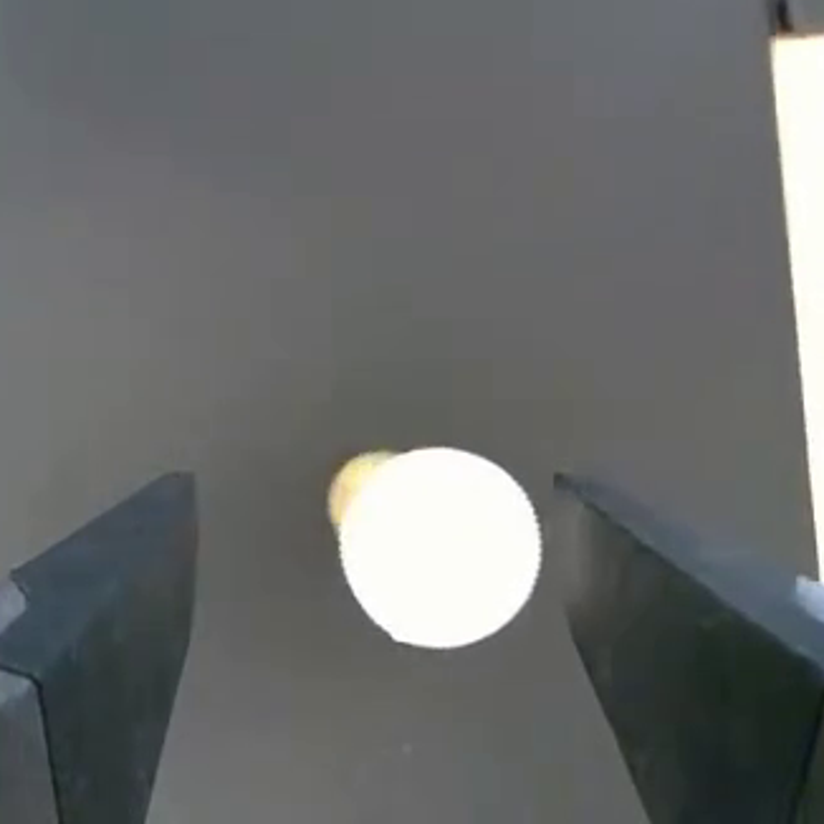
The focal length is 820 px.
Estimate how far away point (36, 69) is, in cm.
17.7
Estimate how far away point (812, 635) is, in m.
0.063
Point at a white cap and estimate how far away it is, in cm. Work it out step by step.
Position in the image: (438, 519)
Opposite edges: (414, 450), (467, 643)
Size in pixels = sqrt((467 - 414)^2 + (643 - 450)^2) = 200 px
True size ≈ 2.7 cm
Distance from the camera = focal length * true size / size in pixels = 820 * 2.7 / 200 = 11.1 cm
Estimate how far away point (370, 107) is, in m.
0.180
